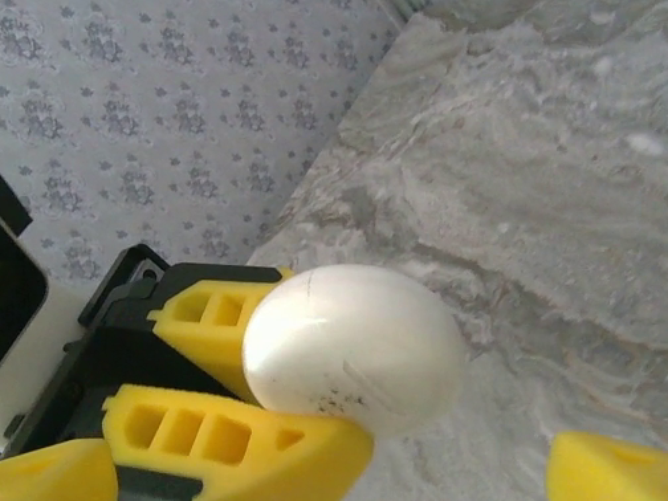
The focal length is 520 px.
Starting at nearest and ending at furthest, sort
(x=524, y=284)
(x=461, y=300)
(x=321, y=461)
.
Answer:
(x=321, y=461) → (x=524, y=284) → (x=461, y=300)

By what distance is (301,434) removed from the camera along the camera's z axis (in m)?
0.111

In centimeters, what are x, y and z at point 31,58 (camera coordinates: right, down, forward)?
(-33.9, -21.4, 57.4)

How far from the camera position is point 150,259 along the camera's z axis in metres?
0.185

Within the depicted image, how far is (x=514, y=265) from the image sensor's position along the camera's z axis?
39.4 cm

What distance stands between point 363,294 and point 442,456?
28.4 centimetres

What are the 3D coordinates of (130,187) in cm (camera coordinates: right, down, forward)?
(-25.8, -8.0, 65.3)

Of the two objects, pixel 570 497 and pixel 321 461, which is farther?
pixel 321 461

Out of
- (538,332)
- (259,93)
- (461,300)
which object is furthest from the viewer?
(259,93)

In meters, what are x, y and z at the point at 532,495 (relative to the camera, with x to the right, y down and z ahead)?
(0.114, 0.141, 0.293)

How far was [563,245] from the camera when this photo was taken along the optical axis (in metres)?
0.374

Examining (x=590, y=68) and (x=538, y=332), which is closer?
(x=538, y=332)

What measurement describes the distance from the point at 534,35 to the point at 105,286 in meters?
0.527

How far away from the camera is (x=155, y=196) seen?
673 mm

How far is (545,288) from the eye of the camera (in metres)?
0.366

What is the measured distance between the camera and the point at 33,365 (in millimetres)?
147

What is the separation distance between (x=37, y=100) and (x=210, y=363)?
57.1cm

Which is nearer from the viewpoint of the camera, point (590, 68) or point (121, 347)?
point (121, 347)

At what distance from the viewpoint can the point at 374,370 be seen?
0.100 m

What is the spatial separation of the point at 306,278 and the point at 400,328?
0.071 feet

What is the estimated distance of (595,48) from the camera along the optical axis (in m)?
0.471

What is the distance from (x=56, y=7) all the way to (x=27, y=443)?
60.1 cm
